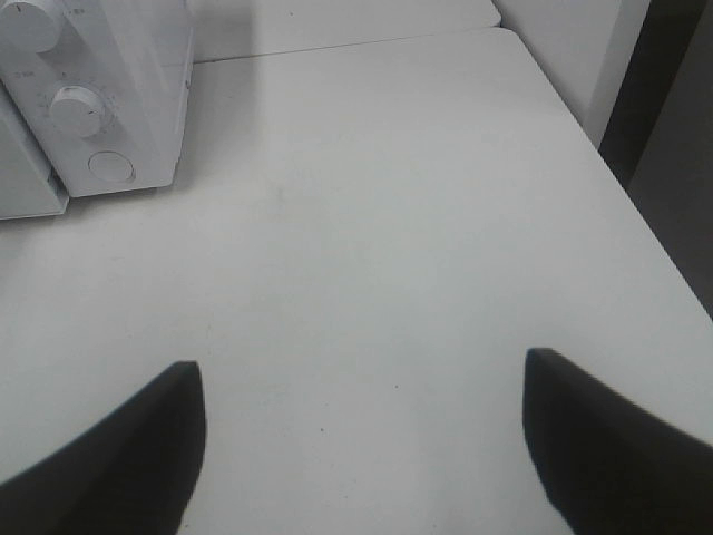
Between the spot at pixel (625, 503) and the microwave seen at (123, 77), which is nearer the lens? the spot at pixel (625, 503)
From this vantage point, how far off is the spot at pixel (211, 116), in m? 0.605 m
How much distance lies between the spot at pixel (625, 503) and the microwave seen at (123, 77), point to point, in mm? 443 mm
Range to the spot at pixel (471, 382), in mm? 376 mm
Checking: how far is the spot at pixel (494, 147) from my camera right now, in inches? 21.3 in
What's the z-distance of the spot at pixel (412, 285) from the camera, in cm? 43.4 cm
